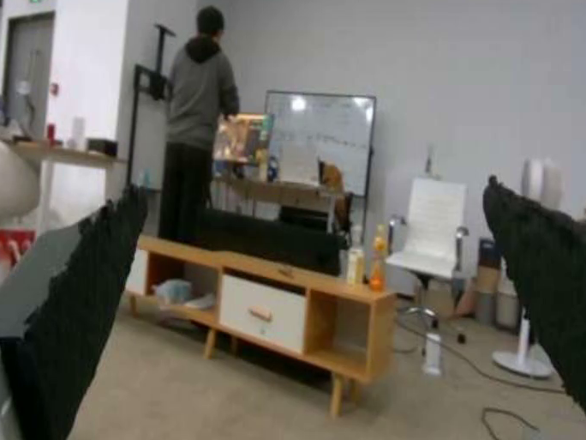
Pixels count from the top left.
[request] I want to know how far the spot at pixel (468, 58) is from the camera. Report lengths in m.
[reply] 4.27 m
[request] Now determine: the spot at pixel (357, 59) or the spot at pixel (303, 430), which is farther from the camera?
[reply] the spot at pixel (357, 59)
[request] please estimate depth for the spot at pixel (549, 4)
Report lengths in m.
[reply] 3.94 m
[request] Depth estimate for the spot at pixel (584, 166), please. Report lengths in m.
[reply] 3.78 m
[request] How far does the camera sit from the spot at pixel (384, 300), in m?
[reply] 1.70 m
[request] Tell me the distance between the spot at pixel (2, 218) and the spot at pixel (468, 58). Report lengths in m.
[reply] 4.25 m
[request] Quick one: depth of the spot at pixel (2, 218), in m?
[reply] 2.74 m
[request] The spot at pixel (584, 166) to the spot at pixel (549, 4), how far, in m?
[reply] 1.21 m
